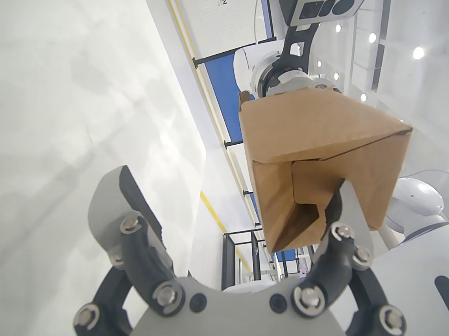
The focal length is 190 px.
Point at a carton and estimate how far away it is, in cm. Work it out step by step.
Pixel: (322, 141)
Edge pixels: (251, 178), (408, 145)
Size in the image = √((408 - 251)² + (178 - 145)²) = 160 px
True size ≈ 7.9 cm
Distance = focal length · true size / size in the image = 190 · 7.9 / 160 = 9.4 cm
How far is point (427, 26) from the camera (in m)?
2.825
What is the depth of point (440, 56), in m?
2.757
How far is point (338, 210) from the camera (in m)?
0.098
